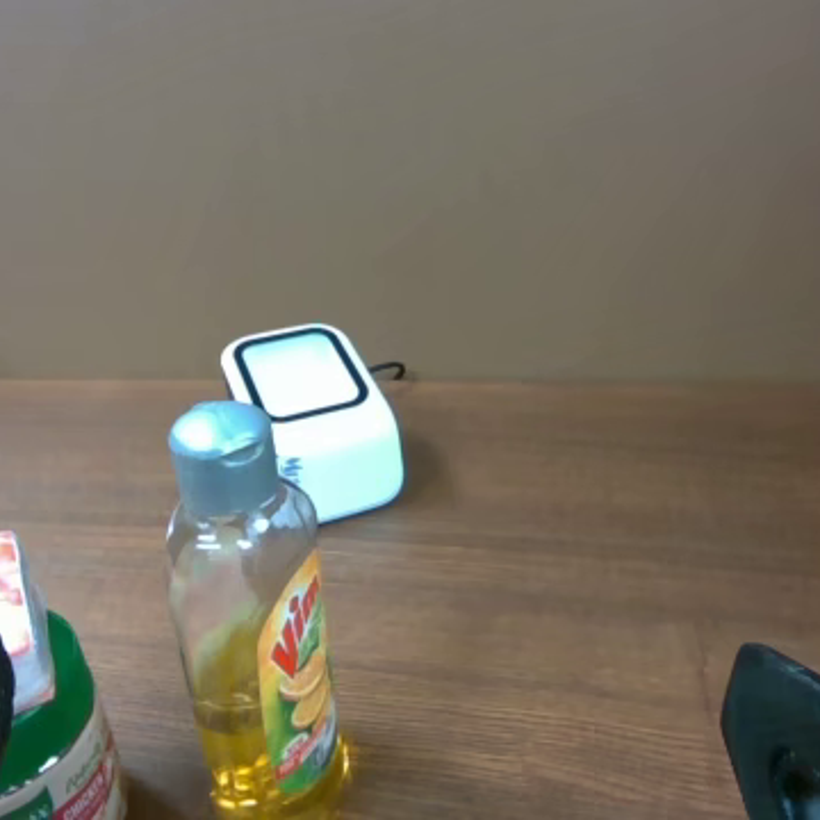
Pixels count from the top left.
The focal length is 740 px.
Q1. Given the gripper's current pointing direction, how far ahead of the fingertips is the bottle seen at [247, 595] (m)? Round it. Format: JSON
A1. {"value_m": 0.11}

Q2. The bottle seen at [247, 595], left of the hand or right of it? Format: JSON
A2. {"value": "left"}

